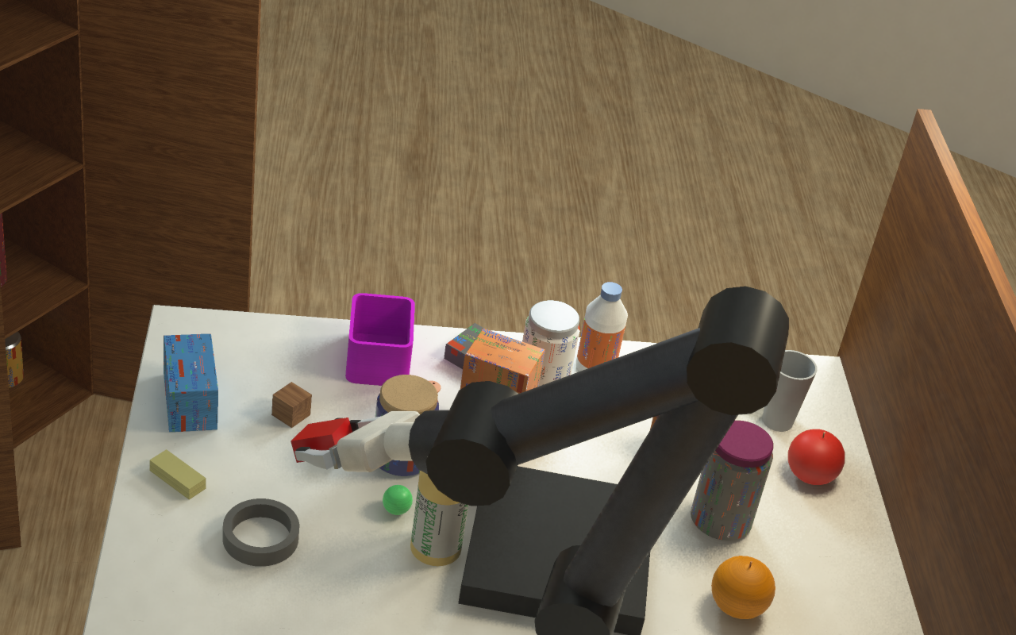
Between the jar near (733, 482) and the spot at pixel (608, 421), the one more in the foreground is the spot at pixel (608, 421).
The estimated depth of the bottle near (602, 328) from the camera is 2.4m.
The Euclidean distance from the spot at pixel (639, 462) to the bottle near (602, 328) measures 0.7m.
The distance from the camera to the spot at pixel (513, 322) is 3.8m.
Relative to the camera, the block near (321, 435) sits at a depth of 1.8m.
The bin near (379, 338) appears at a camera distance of 2.5m.
